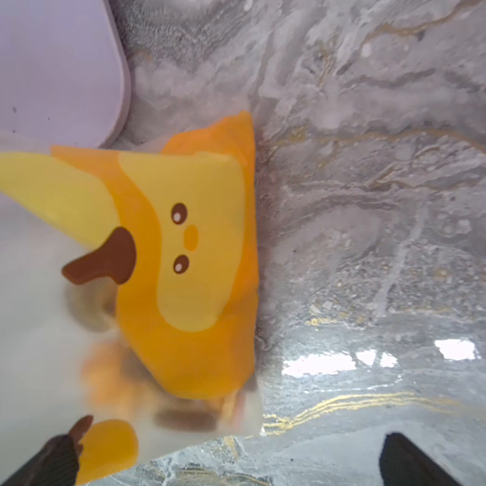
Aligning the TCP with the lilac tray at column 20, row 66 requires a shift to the left.
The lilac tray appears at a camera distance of 21.3 cm.
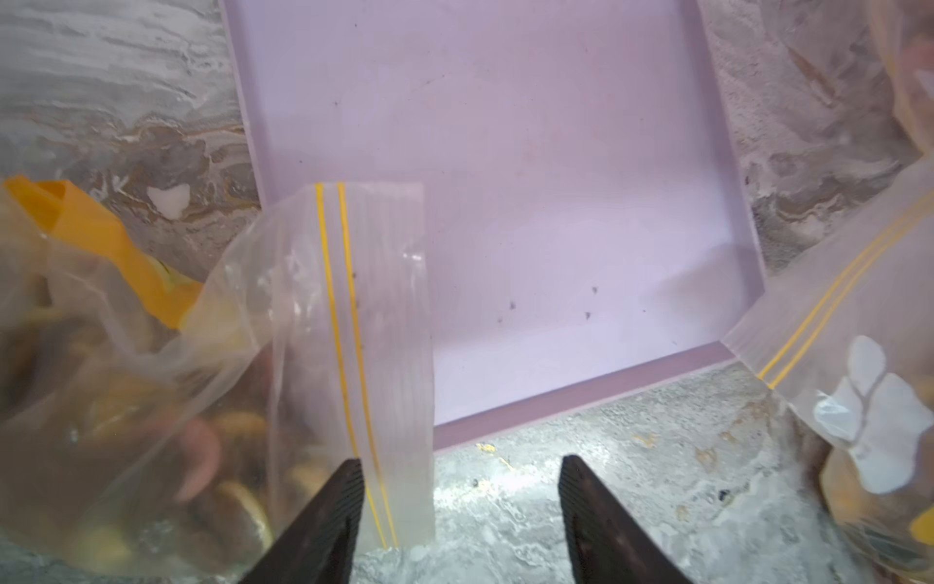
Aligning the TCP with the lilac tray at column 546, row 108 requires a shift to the right.
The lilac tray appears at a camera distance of 19.6 cm.
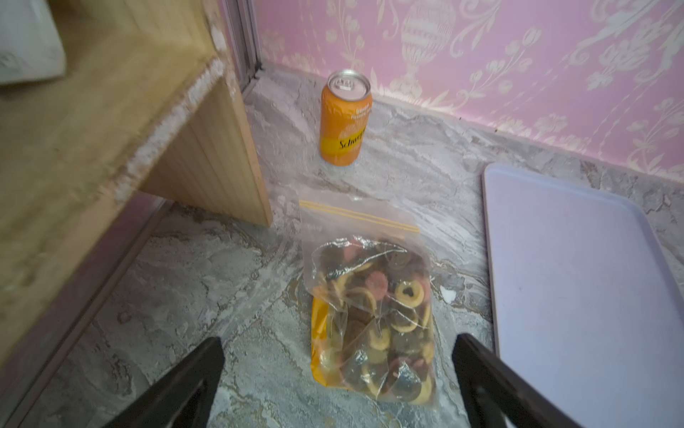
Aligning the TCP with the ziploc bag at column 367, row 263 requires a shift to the right.
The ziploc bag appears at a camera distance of 27.3 cm.
